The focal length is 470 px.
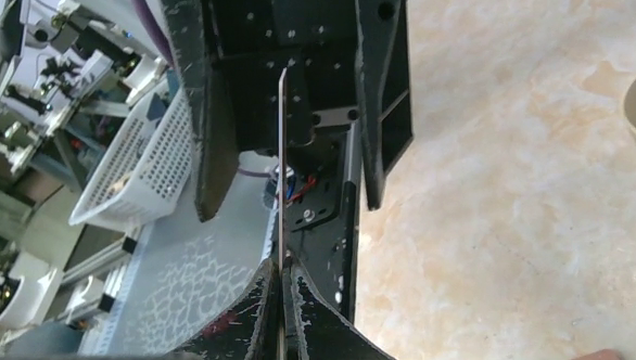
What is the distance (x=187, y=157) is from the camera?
0.871 m

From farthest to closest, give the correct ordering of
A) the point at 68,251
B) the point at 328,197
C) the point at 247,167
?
the point at 68,251, the point at 247,167, the point at 328,197

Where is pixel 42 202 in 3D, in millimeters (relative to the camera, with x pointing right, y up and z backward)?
(-3379, -272, -5562)

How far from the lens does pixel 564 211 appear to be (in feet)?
1.131

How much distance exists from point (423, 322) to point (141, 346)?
445 mm

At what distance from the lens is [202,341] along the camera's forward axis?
8.0 centimetres

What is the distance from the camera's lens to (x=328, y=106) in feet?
0.791

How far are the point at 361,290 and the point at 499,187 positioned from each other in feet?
0.496

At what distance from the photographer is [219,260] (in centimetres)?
62.9

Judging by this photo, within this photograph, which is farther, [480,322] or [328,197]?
[328,197]

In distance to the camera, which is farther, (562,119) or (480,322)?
(562,119)

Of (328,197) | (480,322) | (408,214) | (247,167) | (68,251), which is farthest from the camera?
(68,251)

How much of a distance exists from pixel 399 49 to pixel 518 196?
212 millimetres

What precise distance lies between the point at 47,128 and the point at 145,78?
1.910 m

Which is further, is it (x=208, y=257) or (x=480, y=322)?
(x=208, y=257)

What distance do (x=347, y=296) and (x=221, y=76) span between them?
284mm

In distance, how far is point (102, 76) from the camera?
3141 mm

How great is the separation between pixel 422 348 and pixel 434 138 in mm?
218

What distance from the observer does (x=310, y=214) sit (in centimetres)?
53.7

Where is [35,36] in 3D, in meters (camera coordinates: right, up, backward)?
(-0.533, 0.271, -0.866)

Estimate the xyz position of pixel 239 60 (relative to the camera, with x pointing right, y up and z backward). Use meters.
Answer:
(-0.038, 0.057, -0.225)

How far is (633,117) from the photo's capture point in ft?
1.043

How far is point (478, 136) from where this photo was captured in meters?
0.448
